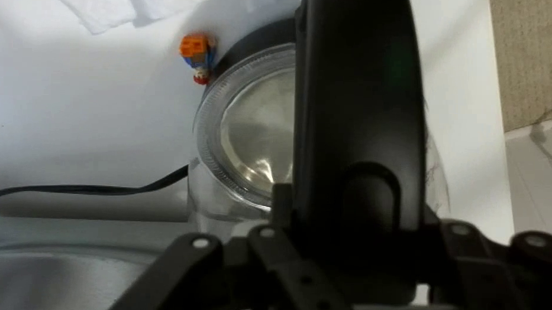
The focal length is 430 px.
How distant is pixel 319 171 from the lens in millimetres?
127

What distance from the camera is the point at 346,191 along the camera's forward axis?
0.417ft

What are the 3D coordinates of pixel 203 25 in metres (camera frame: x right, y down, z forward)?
(-0.047, -0.084, 0.279)

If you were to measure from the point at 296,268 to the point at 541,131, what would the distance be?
5.030 feet

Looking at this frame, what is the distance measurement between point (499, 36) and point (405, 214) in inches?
48.46

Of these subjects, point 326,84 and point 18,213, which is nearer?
point 326,84

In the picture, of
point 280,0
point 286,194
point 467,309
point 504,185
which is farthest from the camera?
point 504,185

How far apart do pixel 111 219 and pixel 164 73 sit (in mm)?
195

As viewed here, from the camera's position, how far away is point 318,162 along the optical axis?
126mm

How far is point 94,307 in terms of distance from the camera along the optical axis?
32.2 cm

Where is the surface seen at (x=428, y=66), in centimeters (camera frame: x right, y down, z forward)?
(10.7, -6.3, 31.2)

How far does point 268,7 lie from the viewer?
26.7cm

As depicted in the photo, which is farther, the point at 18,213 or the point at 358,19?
the point at 18,213

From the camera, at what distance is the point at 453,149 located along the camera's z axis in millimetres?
367

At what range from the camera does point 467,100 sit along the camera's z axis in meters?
0.33

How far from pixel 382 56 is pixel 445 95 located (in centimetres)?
22.4

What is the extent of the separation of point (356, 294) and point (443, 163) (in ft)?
0.90

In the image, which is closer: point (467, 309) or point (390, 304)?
point (467, 309)

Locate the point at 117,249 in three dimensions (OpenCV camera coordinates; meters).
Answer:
(-0.136, 0.081, 0.368)

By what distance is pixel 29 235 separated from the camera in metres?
0.39

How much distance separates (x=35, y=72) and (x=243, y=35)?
0.522 ft

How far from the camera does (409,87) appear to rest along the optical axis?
12.7 centimetres

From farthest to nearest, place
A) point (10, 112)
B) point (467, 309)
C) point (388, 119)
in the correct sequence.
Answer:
point (10, 112) > point (388, 119) > point (467, 309)
